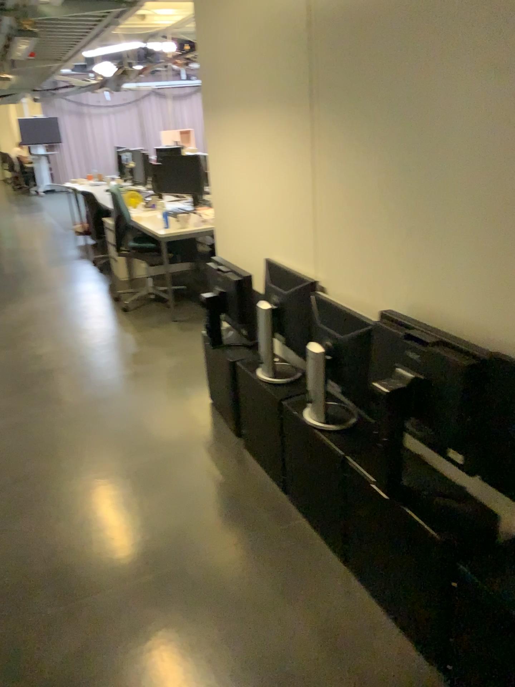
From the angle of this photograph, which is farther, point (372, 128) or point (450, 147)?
point (372, 128)

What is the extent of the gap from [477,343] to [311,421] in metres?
0.78

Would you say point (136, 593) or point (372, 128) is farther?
point (136, 593)

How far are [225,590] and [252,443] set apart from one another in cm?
77

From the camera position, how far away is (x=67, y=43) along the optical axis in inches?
159

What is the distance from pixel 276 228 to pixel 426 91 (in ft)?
3.33

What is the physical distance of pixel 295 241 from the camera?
229 cm

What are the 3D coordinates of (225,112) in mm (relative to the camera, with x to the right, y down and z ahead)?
(-143, -1029, 2635)

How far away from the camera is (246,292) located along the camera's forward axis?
8.51ft

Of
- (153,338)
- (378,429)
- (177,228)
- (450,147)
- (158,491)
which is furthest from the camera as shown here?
(177,228)

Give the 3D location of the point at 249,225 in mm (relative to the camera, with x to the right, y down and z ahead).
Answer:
(-32, -511, 2643)

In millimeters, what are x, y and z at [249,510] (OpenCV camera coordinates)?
(-29, 724, 2381)

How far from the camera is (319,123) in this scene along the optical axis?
1969 millimetres

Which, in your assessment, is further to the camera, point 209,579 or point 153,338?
point 153,338

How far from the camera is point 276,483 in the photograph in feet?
8.18

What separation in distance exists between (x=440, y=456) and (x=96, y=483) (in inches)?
64.2

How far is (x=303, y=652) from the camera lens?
5.68 ft

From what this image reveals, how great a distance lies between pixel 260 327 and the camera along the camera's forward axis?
2.38m

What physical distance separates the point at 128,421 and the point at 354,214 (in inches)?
72.6

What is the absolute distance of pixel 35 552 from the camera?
2.21 meters

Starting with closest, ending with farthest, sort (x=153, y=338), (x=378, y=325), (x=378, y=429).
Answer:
(x=378, y=429)
(x=378, y=325)
(x=153, y=338)

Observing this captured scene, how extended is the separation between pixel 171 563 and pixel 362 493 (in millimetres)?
788

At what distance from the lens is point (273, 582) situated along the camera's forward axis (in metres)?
2.00
